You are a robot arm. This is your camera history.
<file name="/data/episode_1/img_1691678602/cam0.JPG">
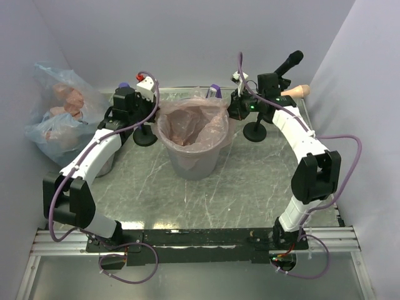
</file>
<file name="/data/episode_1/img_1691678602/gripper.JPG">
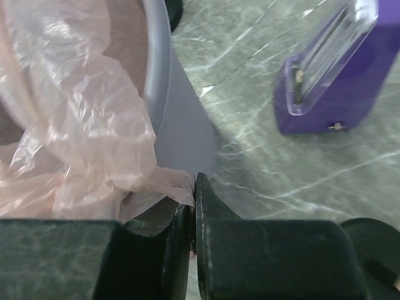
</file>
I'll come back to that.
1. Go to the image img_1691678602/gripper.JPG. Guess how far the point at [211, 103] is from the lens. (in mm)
391
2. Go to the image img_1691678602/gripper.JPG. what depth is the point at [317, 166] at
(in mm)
338
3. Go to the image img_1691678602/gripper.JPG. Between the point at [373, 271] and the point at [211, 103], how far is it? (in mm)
302
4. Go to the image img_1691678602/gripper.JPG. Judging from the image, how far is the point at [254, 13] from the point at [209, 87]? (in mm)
144
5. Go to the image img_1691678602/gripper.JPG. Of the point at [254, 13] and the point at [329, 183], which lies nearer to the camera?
point at [329, 183]
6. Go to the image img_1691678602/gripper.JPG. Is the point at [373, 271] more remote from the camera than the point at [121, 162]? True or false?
true
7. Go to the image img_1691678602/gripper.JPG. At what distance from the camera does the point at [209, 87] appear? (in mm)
397
